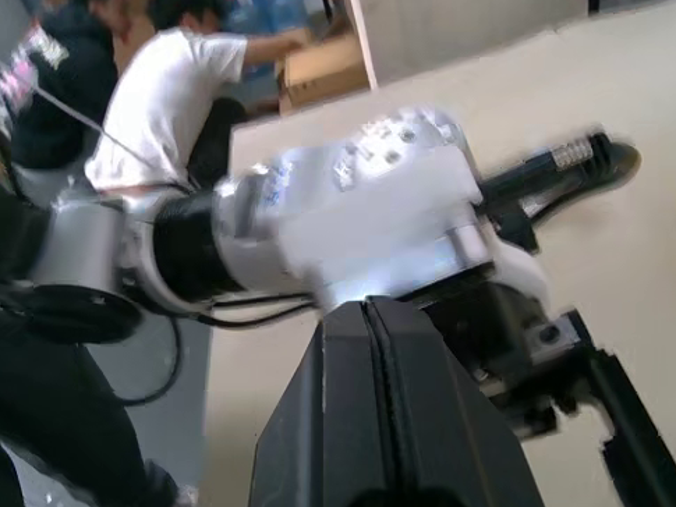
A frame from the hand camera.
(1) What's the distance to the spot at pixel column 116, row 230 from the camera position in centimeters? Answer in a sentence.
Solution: Along the camera's viewing axis, the spot at pixel column 116, row 230 is 26.3cm out.
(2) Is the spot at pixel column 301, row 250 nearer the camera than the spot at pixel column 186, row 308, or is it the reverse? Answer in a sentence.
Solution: Of the spot at pixel column 301, row 250 and the spot at pixel column 186, row 308, the one in front from the camera's view is the spot at pixel column 301, row 250.
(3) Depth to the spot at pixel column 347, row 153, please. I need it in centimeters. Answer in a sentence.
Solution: The distance between the lens and the spot at pixel column 347, row 153 is 16.7cm.
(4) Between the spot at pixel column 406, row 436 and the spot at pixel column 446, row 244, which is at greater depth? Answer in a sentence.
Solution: Looking at the spot at pixel column 406, row 436 and the spot at pixel column 446, row 244, the one further back is the spot at pixel column 446, row 244.
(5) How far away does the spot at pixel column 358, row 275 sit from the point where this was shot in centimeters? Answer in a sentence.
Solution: In this image, the depth of the spot at pixel column 358, row 275 is roughly 14.9cm.
